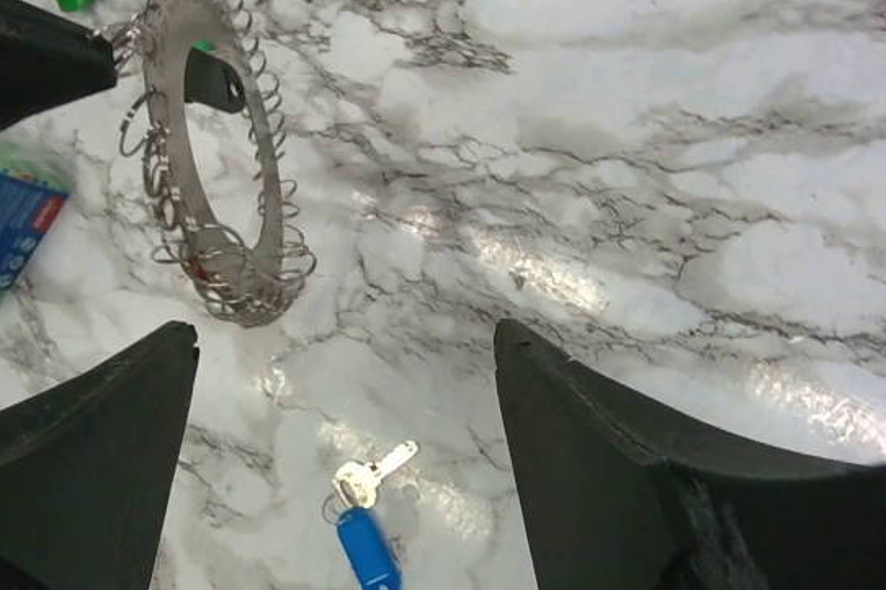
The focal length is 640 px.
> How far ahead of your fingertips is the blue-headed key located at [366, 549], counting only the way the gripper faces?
14 mm.
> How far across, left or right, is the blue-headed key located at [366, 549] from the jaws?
6 mm to the right.
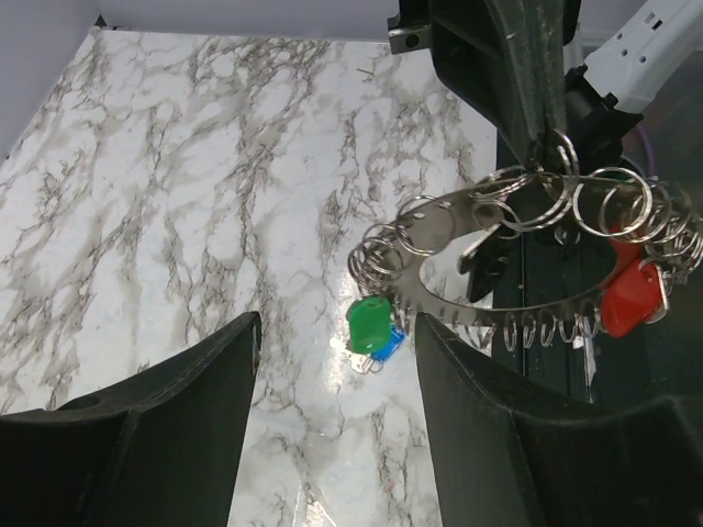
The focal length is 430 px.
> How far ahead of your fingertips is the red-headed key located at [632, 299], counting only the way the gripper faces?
22 mm.
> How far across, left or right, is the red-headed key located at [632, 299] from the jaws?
122 mm to the right.
